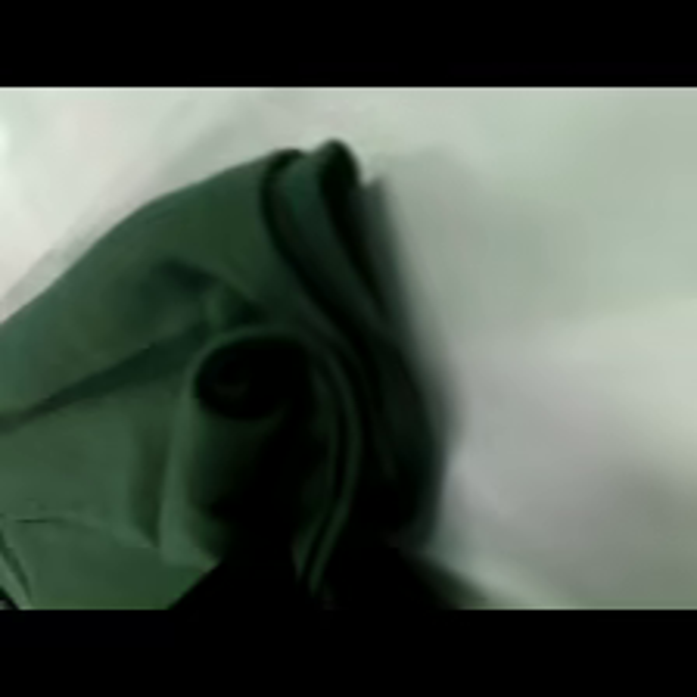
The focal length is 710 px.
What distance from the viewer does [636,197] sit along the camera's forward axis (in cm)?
9.2

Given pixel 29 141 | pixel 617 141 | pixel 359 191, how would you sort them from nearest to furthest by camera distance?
pixel 617 141 < pixel 359 191 < pixel 29 141

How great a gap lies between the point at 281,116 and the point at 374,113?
2.2 centimetres

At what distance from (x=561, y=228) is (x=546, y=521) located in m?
0.056

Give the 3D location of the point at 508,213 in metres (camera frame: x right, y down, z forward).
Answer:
(0.031, -0.026, 0.107)

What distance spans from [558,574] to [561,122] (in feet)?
0.267

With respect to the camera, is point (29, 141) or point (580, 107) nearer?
point (580, 107)

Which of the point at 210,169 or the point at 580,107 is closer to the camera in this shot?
the point at 580,107

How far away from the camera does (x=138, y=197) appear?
0.176 metres

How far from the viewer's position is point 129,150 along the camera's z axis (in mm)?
169

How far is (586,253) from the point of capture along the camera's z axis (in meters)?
0.101

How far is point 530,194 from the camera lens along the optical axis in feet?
0.337

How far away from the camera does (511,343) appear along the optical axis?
0.117 metres

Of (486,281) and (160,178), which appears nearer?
(486,281)

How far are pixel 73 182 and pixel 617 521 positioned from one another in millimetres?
158

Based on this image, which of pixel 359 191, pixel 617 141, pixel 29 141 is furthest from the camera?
pixel 29 141

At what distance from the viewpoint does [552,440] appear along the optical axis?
0.397 ft

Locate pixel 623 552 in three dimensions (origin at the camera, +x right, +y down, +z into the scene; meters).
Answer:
(0.054, 0.028, 0.121)

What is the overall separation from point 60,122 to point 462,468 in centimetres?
13.5

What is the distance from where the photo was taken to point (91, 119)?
0.575 feet

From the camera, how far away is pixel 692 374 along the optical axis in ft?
0.324

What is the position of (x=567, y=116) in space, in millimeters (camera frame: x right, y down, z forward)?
(35, -36, 95)

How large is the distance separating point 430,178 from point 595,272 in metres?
0.030
